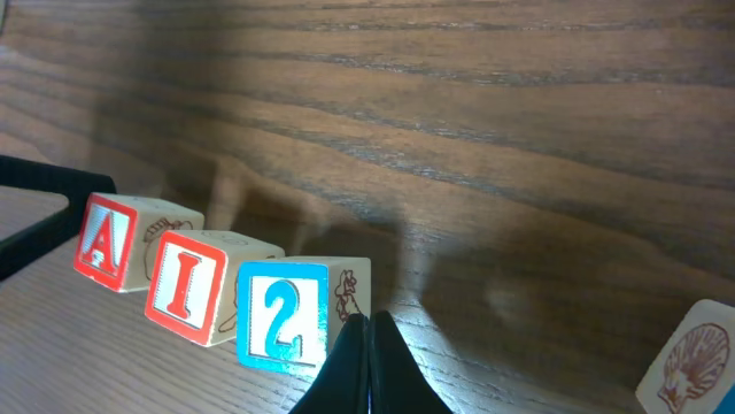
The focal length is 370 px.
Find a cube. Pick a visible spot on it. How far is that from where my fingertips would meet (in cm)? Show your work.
Where the fingertips would meet: at (363, 342), depth ≈ 9.5 cm
Cube: at (302, 292), depth ≈ 9.8 cm
Forward = object depth - fingertip depth = 9.8 - 9.5 = 0.3 cm
Right of the fingertips ≈ -1.6 cm
Down from the fingertips ≈ -1.2 cm
Total distance = sqrt(forward^2 + right^2 + down^2) = sqrt(0.3^2 + (-1.6)^2 + (-1.2)^2) = 2.0 cm
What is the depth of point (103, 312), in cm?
17.7
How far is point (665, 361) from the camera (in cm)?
8.6
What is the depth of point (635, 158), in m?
0.10
